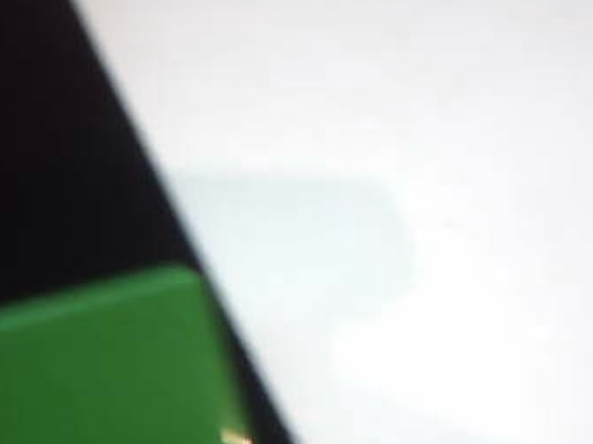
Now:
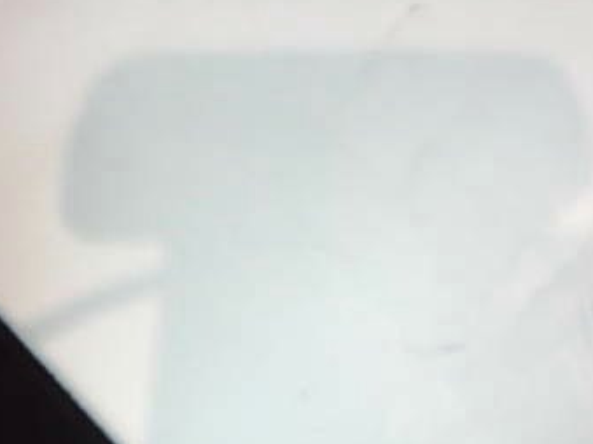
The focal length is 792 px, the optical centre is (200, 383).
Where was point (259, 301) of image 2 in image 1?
[306, 139]
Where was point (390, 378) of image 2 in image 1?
[391, 231]
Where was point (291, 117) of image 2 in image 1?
[364, 10]
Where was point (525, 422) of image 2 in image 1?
[480, 295]
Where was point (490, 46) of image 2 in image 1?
[518, 17]
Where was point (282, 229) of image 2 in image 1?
[337, 91]
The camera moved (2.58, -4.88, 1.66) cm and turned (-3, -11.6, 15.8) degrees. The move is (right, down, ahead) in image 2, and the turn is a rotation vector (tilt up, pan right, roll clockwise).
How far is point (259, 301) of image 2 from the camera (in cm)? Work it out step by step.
In image 1: (306, 139)
Lens distortion: small
With the camera's turn undone = (306, 139) rotated by (3, 11.6, -15.8) degrees = (395, 38)
Disparity in y = 38 - 301 = -263 px
Pixels from centre = 38 - 383 = -345 px
Depth = (focal length * move down - pixels from centre * move ahead) / disparity = (792 * (-4.88) - (-345) * 1.66) / (-263) = (-3864.96 - (-572.7)) / (-263) = -3292.26 / (-263) = 12.5 cm
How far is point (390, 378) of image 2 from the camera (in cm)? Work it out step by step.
In image 1: (391, 231)
Lens distortion: small
With the camera's turn undone = (391, 231) rotated by (3, 11.6, -15.8) degrees = (513, 103)
Disparity in y = 103 - 378 = -275 px
Pixels from centre = 103 - 383 = -280 px
Depth = (focal length * move down - pixels from centre * move ahead) / disparity = (792 * (-4.88) - (-280) * 1.66) / (-275) = (-3864.96 - (-464.8)) / (-275) = -3400.16 / (-275) = 12.4 cm
